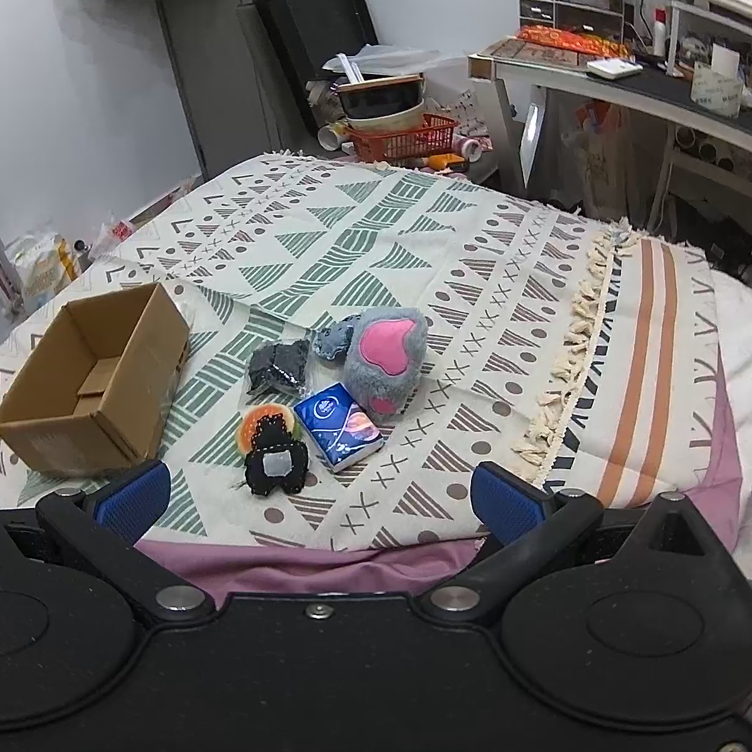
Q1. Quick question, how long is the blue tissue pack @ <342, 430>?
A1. I make the blue tissue pack @ <342, 430> about 7 centimetres.

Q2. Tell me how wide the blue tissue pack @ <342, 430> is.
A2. Approximately 5 centimetres.

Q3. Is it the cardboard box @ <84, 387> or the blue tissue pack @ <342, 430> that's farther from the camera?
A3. The cardboard box, by depth.

